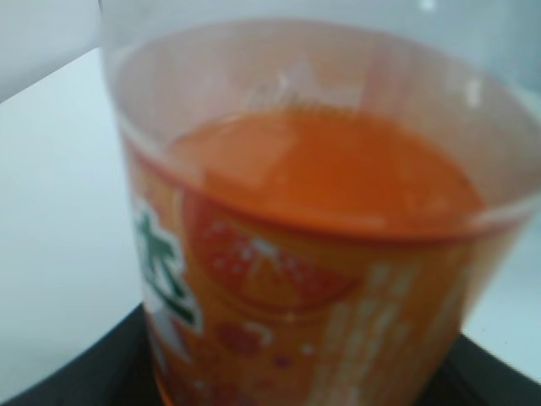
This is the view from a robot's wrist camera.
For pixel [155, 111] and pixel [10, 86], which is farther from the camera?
Pixel [10, 86]
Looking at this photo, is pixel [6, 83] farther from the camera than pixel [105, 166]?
Yes
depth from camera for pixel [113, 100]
402 millimeters
